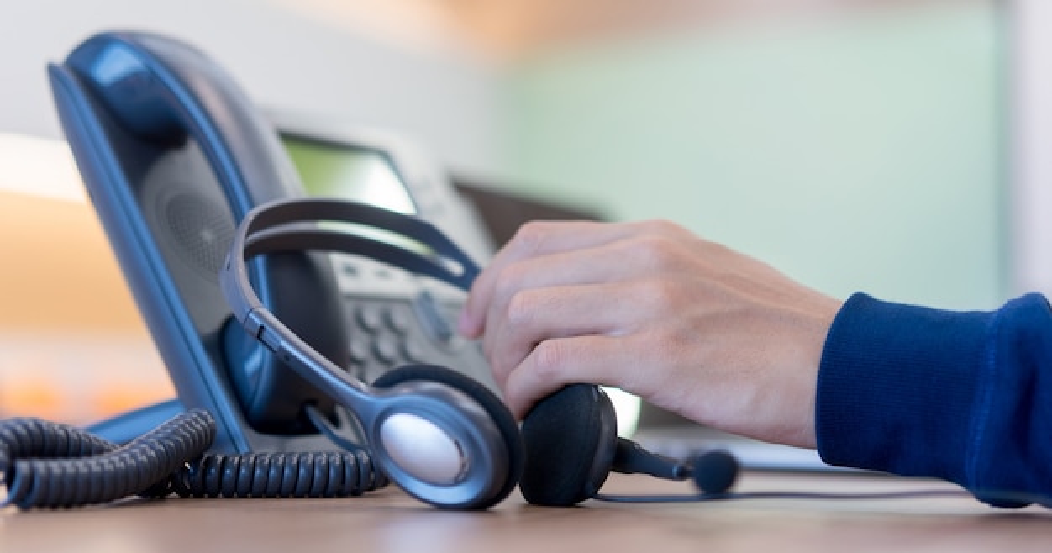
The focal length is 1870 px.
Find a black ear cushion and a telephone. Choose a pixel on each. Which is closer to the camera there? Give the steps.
Black ear cushion: at (483, 400), depth ~ 66.4 cm
Telephone: at (194, 210), depth ~ 84.7 cm
Depths: 66.4 < 84.7
Answer: black ear cushion
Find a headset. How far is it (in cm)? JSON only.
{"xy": [437, 400], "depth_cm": 65.8}
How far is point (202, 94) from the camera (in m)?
0.83
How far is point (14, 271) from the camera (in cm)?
106.3
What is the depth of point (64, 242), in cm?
110.1
